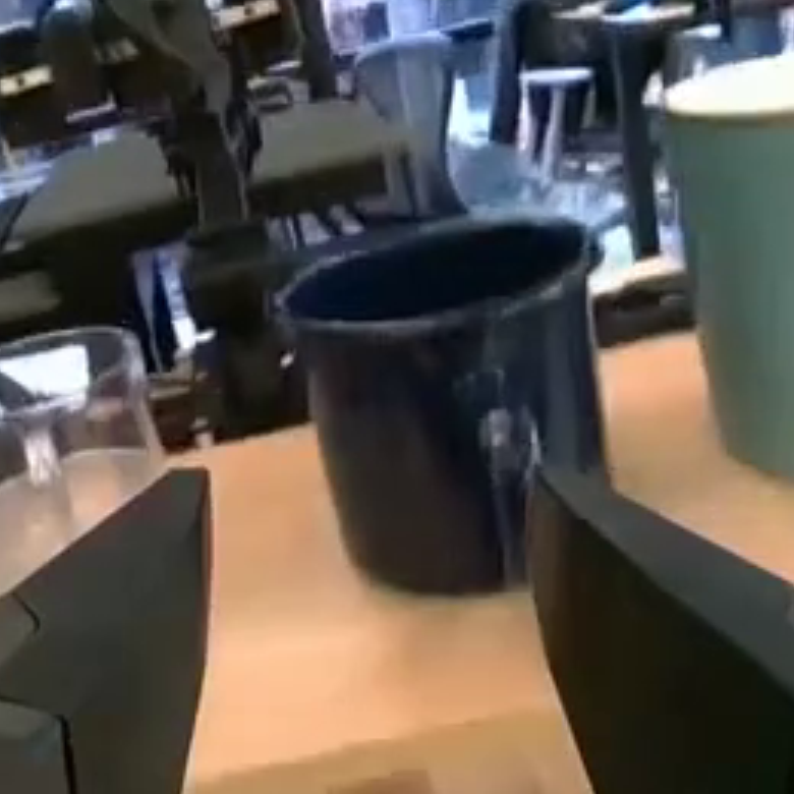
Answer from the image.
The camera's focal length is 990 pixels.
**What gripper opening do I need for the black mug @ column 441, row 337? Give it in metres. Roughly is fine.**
roughly 0.08 m

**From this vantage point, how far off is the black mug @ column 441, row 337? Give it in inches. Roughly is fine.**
It's 10 in away.

